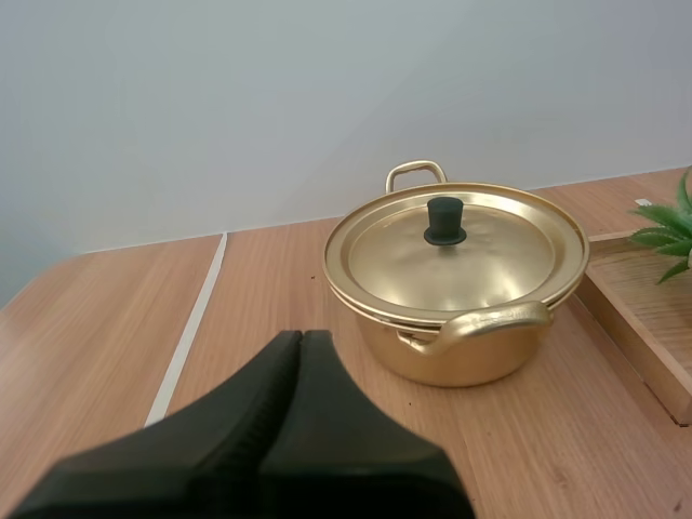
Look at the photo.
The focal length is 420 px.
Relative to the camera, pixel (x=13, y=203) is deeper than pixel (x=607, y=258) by 5.0 inches.
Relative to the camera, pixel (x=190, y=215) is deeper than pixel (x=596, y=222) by 3.1 inches.
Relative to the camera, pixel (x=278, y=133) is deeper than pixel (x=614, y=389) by 7.5 inches.
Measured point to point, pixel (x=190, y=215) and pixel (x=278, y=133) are 5.8 inches apart.
